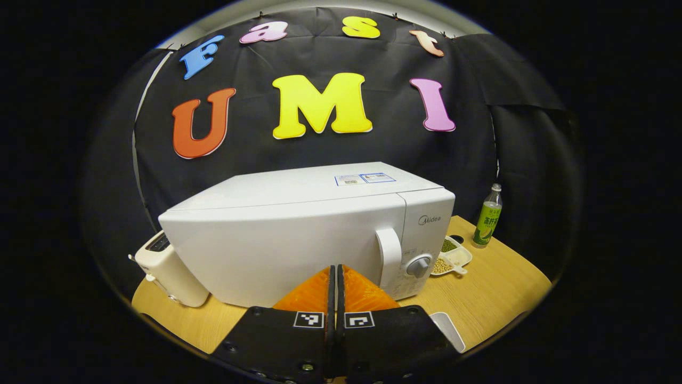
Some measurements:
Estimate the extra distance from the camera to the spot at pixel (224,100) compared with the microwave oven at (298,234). About 27.4 cm further away.
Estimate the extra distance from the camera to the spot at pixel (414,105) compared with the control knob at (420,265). About 36.2 cm further away.
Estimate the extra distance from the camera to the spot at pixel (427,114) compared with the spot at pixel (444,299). About 32.7 cm further away.
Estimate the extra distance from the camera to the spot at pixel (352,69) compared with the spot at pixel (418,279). About 28.2 cm further away.
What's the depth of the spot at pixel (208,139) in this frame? The spot at pixel (208,139) sits about 45.3 cm away.
